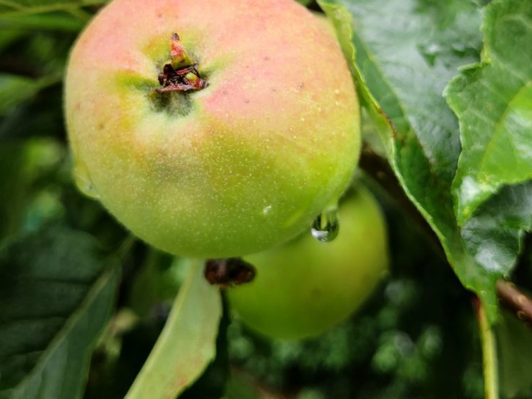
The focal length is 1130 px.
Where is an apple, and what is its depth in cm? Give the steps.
Pixel: (211, 111)
Edges: (81, 33), (341, 193)
Span in the image = sqrt((341 - 81)^2 + (193 - 33)^2) = 305 px
Physical span: about 5.8 cm
Depth = focal length * physical span / span in the image = 1130 * 5.8 / 305 = 21.5 cm
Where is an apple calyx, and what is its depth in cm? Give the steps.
Pixel: (180, 71)
Edges: (171, 34), (183, 92)
Span in the image = sqrt((183 - 171)^2 + (92 - 34)^2) = 59 px
Physical span: about 1.1 cm
Depth = focal length * physical span / span in the image = 1130 * 1.1 / 59 = 21.1 cm
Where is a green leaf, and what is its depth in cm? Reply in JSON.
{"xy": [400, 60], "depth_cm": 24.4}
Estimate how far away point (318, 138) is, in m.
0.216
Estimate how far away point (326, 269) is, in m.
0.294
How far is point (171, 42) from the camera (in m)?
0.217
